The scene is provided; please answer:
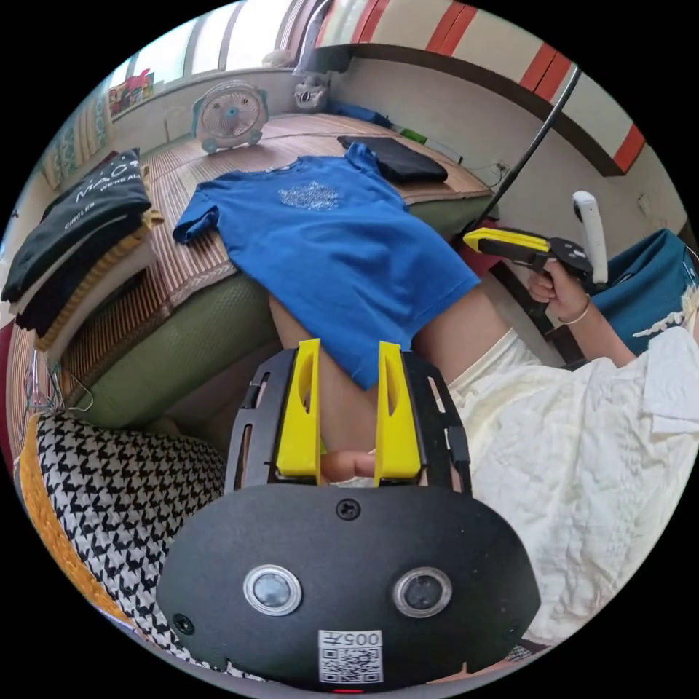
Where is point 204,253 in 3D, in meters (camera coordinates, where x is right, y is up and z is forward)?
(-0.280, 0.188, 0.293)

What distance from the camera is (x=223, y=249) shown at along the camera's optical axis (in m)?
0.305

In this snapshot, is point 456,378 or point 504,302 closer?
point 456,378

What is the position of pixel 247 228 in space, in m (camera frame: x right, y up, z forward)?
(-0.209, 0.243, 0.322)

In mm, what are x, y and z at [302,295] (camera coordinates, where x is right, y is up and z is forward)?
(-70, 79, 264)

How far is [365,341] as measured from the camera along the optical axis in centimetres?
25.4

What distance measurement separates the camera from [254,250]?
303 millimetres

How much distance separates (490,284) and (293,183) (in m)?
1.483

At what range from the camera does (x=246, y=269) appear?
11.28 inches

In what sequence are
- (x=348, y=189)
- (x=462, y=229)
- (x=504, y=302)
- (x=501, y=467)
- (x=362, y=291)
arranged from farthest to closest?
(x=504, y=302) > (x=462, y=229) > (x=348, y=189) > (x=362, y=291) > (x=501, y=467)

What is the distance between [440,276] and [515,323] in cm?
140.8

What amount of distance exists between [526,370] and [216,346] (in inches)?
19.37

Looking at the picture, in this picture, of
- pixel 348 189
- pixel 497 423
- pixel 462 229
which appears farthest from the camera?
pixel 462 229

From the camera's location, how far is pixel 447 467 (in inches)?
2.47

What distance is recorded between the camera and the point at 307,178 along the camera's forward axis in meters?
0.431

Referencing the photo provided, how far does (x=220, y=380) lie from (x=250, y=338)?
0.560 ft

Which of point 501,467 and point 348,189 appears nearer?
point 501,467

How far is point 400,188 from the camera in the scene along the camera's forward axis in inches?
19.56

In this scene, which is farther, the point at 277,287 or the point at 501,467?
the point at 277,287

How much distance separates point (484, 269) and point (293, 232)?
1.350 m

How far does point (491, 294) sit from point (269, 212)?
1.491 metres

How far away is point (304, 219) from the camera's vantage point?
0.363m

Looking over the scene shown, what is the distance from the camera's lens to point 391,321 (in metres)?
0.273
